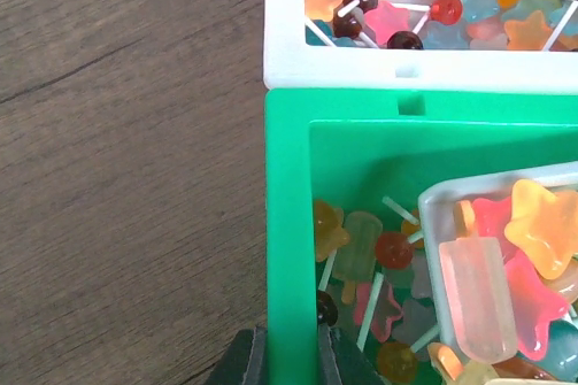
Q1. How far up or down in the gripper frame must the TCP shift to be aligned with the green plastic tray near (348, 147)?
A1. Offset is 1.3 in up.

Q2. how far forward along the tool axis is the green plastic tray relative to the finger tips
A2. 1.6 in more.

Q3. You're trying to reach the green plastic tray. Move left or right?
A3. Hmm, right.

